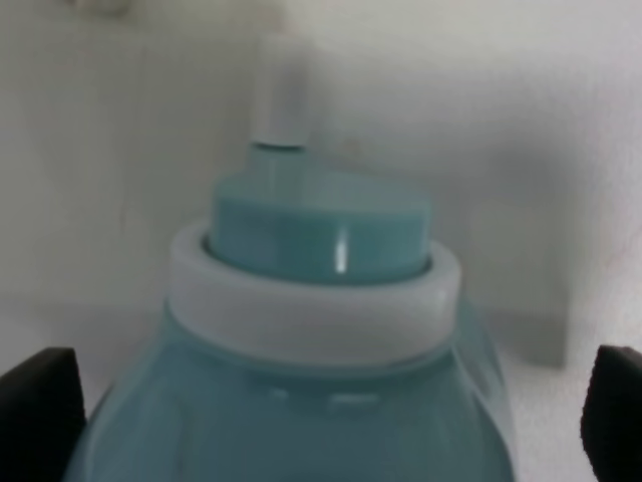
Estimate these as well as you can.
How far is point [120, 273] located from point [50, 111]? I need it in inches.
1.5 in
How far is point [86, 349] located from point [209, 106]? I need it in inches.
2.7 in
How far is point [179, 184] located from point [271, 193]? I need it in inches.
0.8 in
